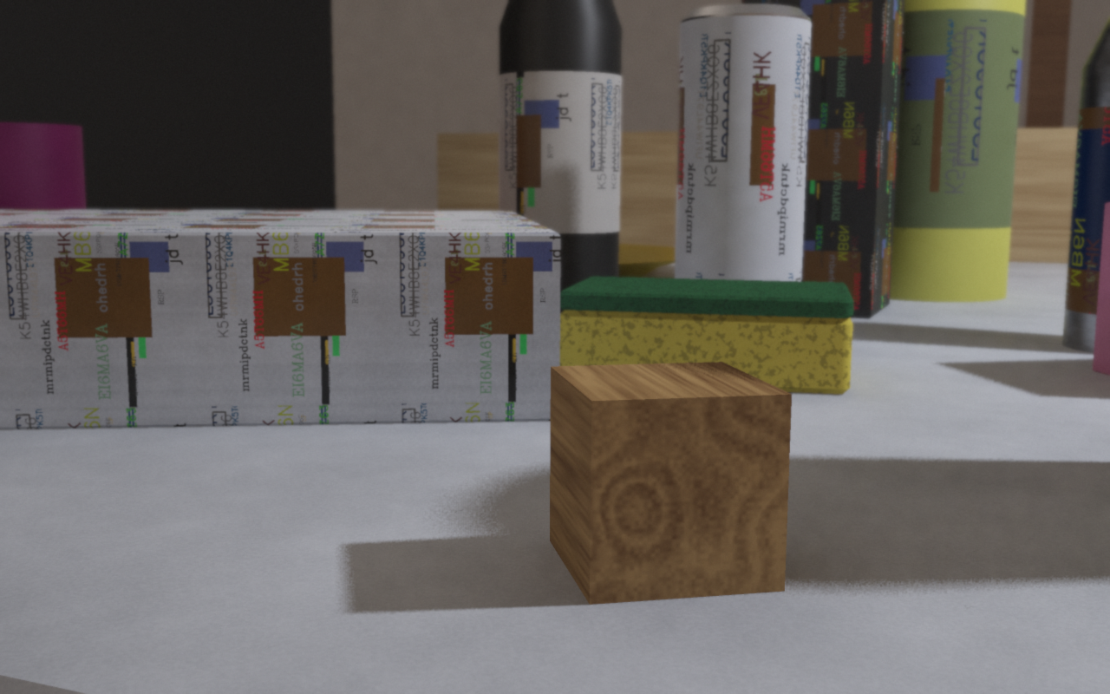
the can @ [741, 142] depth estimate: 0.454 m.
the surface at [338, 3] to the cube @ [669, 480] depth separation: 3.704 m.
the surface at [784, 210] observed depth: 0.462 m.
depth order the surface at [773, 429] vs the sponge @ [714, 327] - farther: The sponge @ [714, 327].
camera-to-surface at [779, 134] distance: 0.456 m.
camera depth of the surface at [497, 527]: 0.222 m.
depth reading for the surface at [320, 448]: 0.285 m.
measured depth of the surface at [573, 593]: 0.187 m.
